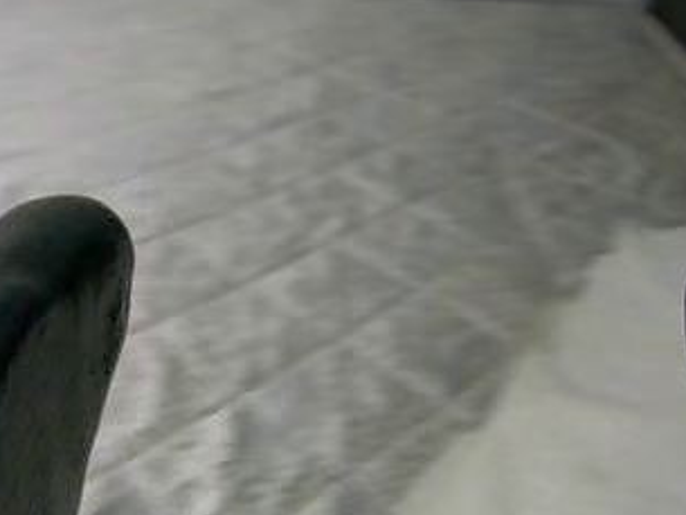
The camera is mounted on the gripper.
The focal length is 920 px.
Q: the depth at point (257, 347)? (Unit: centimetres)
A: Point (257, 347) sits about 65.5 centimetres away.
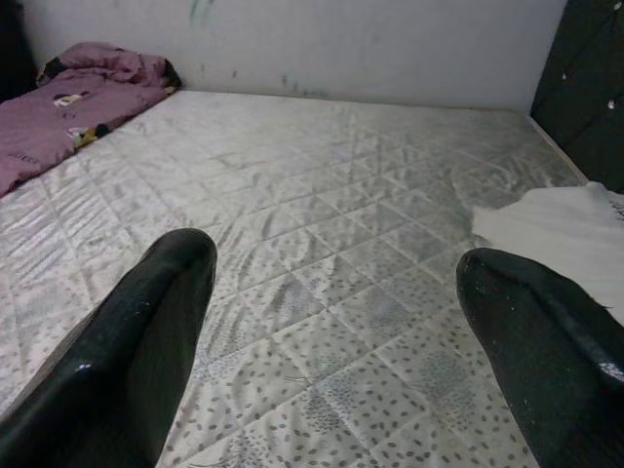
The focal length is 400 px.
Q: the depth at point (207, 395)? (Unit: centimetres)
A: Point (207, 395) sits about 46.4 centimetres away.
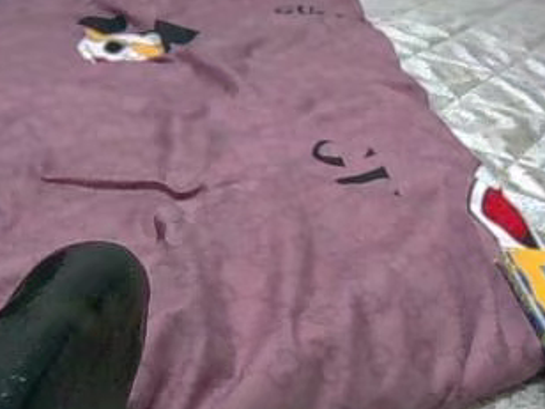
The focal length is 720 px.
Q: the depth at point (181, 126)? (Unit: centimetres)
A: Point (181, 126) sits about 53.1 centimetres away.
